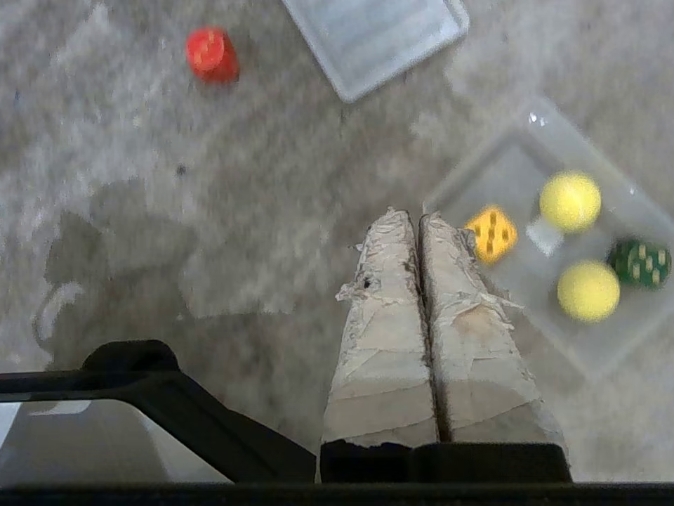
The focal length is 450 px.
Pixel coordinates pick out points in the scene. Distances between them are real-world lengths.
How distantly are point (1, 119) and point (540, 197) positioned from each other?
713mm

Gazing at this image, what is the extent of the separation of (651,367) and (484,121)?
363mm

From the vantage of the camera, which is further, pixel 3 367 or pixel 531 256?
pixel 3 367

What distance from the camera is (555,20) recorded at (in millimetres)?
536

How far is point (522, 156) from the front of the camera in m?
0.538

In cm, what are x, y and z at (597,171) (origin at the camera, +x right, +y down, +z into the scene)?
(28.8, -9.1, 47.3)

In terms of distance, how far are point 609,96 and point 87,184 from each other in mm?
680

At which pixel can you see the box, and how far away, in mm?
[486, 169], 545 mm

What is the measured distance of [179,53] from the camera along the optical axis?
23.92 inches

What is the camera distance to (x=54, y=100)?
2.079 feet

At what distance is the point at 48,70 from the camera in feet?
2.085

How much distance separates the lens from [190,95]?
1.981 feet

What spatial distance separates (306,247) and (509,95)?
0.317m

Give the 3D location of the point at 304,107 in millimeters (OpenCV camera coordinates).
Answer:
(-41, -185, 580)

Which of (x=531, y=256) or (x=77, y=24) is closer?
(x=531, y=256)

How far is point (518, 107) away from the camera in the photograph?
54.2 centimetres

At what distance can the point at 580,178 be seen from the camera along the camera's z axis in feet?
1.550

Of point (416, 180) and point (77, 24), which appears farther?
point (77, 24)
